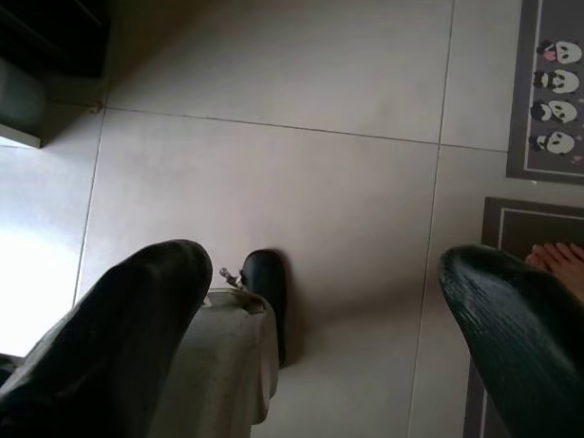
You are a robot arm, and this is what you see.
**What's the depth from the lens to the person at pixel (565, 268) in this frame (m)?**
0.608 metres

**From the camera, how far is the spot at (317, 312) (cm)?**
64.8 centimetres

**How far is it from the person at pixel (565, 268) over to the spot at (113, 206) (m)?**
0.763 metres

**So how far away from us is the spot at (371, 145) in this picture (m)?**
0.660 metres

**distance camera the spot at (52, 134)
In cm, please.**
68.7 centimetres

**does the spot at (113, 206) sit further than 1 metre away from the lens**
No

